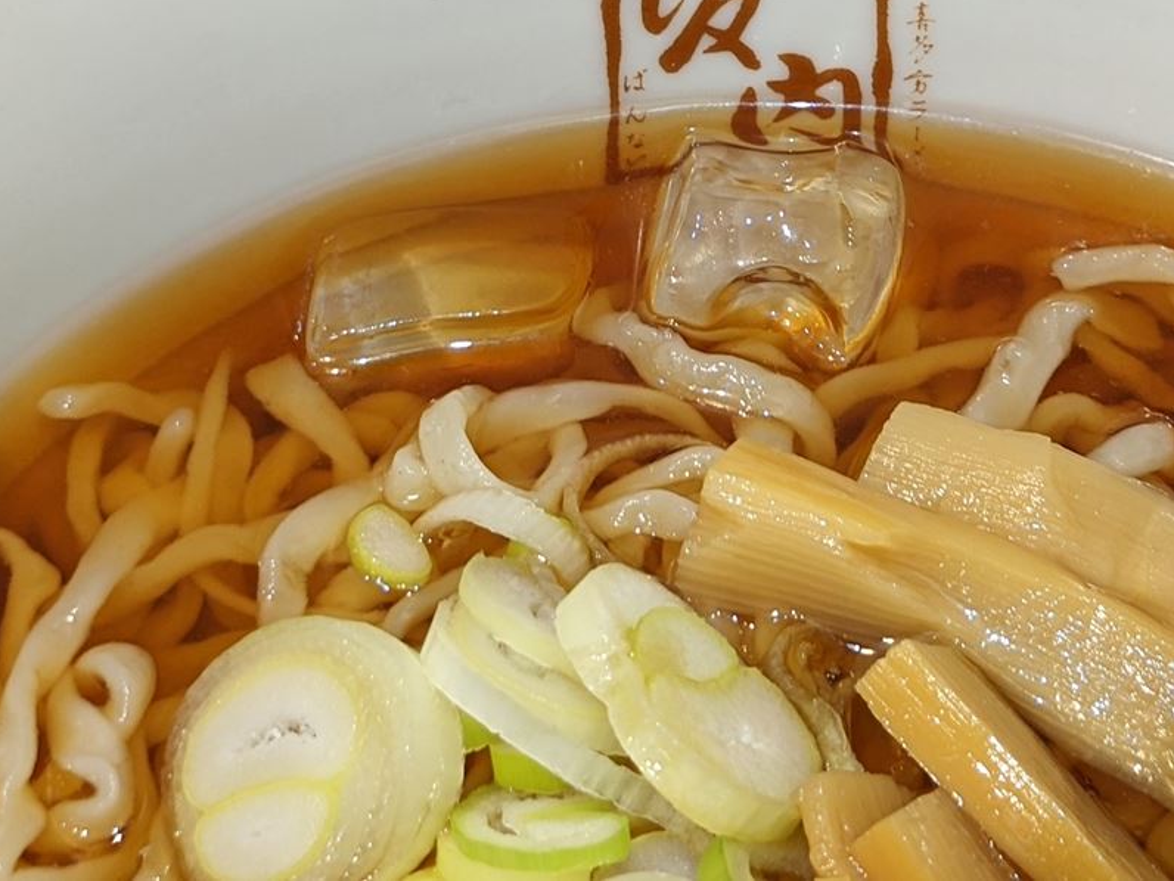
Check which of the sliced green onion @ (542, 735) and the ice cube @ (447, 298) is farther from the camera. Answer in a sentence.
For the sliced green onion @ (542, 735) versus the ice cube @ (447, 298), the deeper object is the ice cube.
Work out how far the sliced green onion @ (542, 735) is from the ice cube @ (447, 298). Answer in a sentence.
The Euclidean distance from the sliced green onion @ (542, 735) to the ice cube @ (447, 298) measures 0.052 meters.
